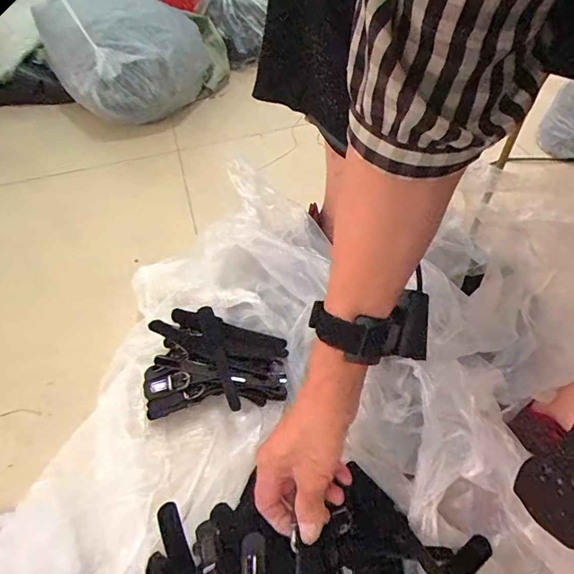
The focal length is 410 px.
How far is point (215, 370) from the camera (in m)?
0.412
